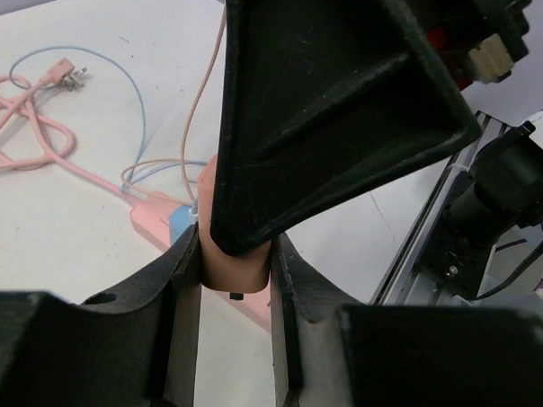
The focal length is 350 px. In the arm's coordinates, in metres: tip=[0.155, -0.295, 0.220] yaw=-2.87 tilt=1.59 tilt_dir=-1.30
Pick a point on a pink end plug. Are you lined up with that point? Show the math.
Pink end plug: at (62, 70)
Spot straight below the gripper: (240, 235)
Gap right in the picture ≈ -0.228 m
Gap up in the picture ≈ 0.340 m
Picture right, in the arm's axes = (cos(yaw), sin(yaw)) = (cos(-2.87), sin(-2.87)) = (-0.963, -0.268)
Picture up, in the arm's axes = (-sin(yaw), cos(yaw)) = (0.268, -0.963)
Move = gap right × picture right + gap up × picture up = -0.228 × (-0.963, -0.268) + 0.340 × (0.268, -0.963) = (0.311, -0.266) m
Target = tip + move = (0.155, -0.295) + (0.311, -0.266) = (0.466, -0.561) m
Length of the move = √(0.311² + (-0.266)²) = 0.409 m
Lined up (within 0.02 m)? 0.409 ≥ 0.02, so no
